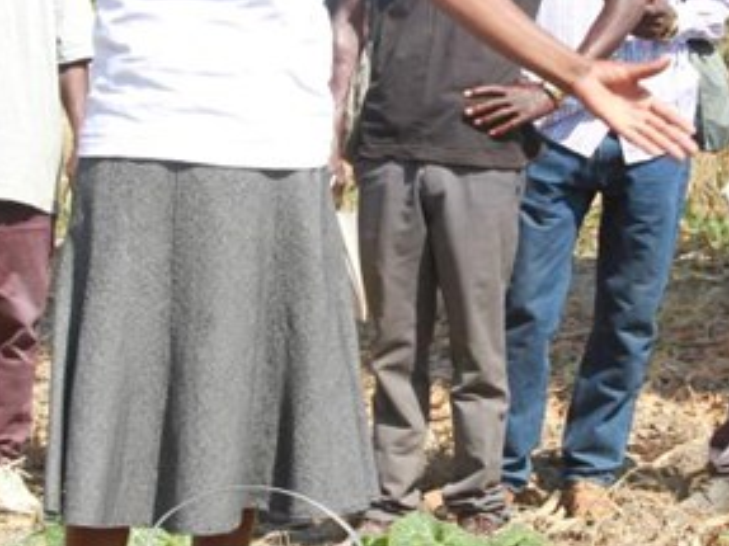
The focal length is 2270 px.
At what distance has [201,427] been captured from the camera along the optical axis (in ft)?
12.9

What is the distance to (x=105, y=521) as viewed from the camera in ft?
12.9

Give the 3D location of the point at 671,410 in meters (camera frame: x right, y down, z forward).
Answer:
(1.12, 0.50, 8.23)

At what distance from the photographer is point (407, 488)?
5824 millimetres

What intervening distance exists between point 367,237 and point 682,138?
85.0 inches

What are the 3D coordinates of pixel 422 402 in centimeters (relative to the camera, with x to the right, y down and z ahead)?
(15, 33, 586)

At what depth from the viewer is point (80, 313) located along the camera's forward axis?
396 cm

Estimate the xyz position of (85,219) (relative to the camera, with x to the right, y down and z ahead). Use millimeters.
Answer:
(-478, -92, 3941)

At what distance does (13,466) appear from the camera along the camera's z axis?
6403 millimetres

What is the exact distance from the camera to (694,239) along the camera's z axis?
12.5 metres

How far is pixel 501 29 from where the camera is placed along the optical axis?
3870 millimetres

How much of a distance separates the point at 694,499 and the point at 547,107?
117 centimetres

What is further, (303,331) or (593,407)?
(593,407)

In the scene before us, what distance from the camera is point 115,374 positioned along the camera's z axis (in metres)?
3.92

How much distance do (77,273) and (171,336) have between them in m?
0.20

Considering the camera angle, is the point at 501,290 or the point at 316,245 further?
the point at 501,290

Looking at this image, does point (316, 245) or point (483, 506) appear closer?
point (316, 245)

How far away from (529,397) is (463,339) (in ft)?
1.74

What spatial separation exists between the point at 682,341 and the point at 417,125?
4.35 metres

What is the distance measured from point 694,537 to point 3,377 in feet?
6.74

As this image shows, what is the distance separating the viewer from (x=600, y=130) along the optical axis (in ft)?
19.7

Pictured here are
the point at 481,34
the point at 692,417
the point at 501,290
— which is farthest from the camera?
the point at 692,417

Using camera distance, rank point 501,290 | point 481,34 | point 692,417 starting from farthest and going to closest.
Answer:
point 692,417 → point 501,290 → point 481,34
